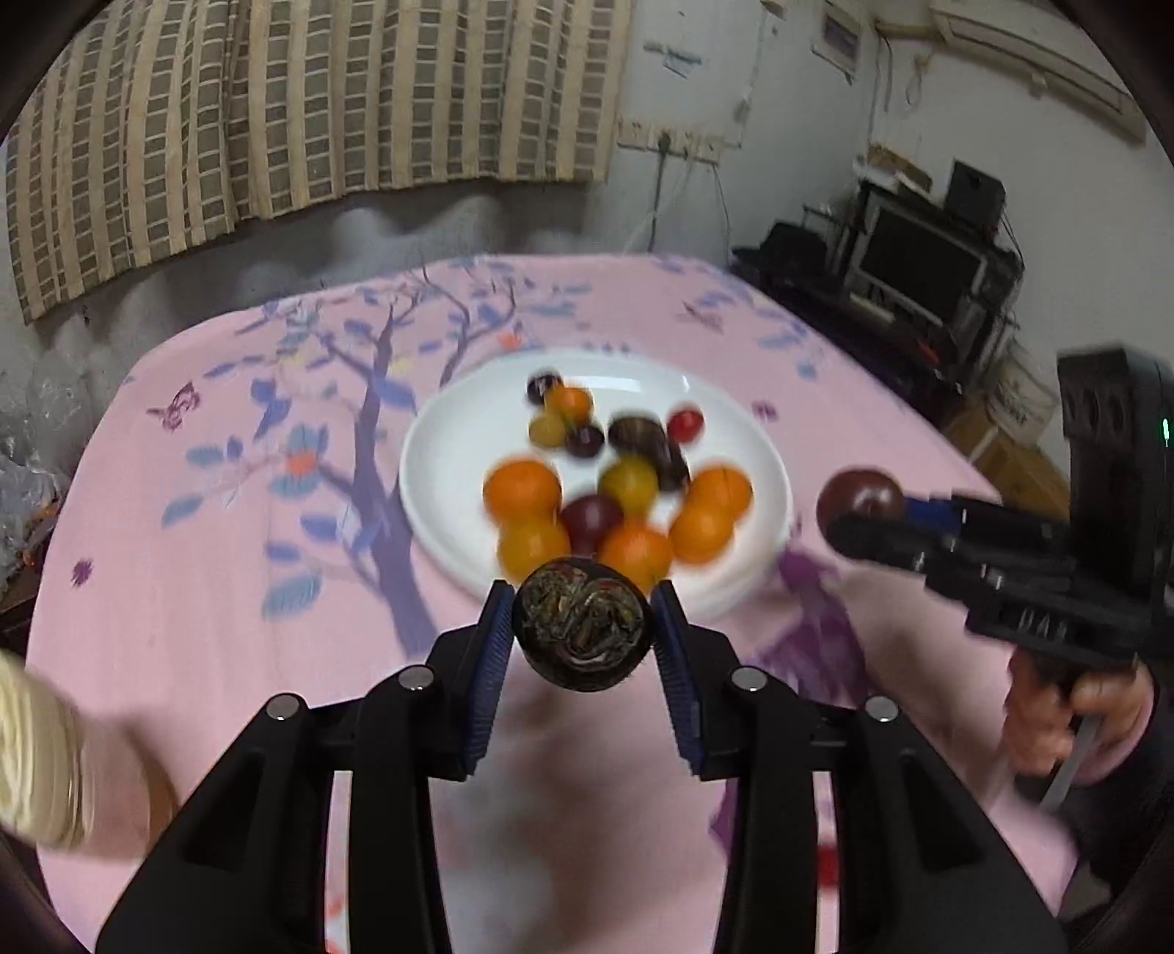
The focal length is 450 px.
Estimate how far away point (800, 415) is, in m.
0.396
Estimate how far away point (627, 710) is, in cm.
19.9
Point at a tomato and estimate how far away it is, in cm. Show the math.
Position in the image: (519, 488)
Edge pixels: (483, 494), (560, 486)
Size in the image = sqrt((560 - 483)^2 + (494 - 486)^2) = 77 px
Real size: about 4.3 cm
Distance from the camera = focal length * real size / size in the image = 450 * 4.3 / 77 = 25.1 cm
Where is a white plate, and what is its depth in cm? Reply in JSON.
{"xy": [475, 425], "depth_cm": 31.9}
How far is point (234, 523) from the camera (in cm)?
23.8
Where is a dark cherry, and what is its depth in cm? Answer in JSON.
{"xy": [580, 621], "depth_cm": 10.6}
